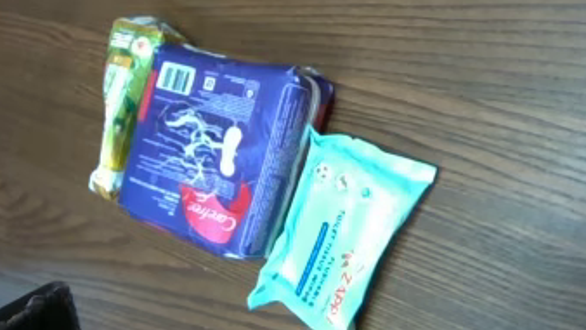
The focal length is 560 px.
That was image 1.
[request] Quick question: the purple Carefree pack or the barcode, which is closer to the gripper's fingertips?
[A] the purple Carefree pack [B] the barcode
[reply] A
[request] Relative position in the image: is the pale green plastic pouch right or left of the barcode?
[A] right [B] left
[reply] A
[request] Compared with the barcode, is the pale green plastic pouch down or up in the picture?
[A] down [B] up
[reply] A
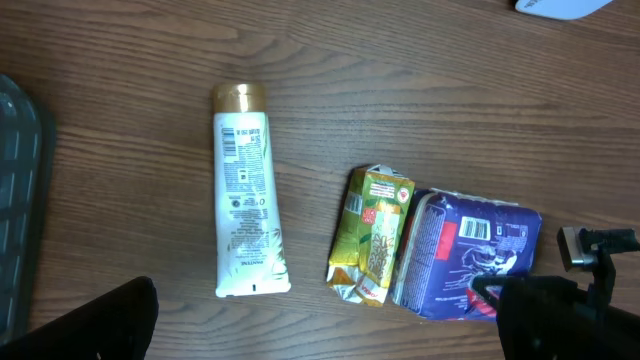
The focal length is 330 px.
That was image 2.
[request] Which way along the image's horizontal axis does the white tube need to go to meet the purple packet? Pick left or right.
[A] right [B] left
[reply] A
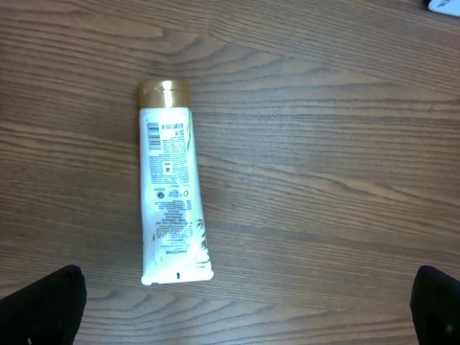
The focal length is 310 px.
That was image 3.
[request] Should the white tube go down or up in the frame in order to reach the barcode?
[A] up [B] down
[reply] A
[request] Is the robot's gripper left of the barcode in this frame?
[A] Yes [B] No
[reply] B
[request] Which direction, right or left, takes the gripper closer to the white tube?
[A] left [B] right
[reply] A
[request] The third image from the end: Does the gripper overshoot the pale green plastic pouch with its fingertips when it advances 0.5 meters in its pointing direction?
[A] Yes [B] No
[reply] A
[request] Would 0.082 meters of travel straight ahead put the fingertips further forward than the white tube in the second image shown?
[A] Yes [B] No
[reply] B
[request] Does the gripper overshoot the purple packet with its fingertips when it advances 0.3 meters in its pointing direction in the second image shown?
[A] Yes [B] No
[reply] A
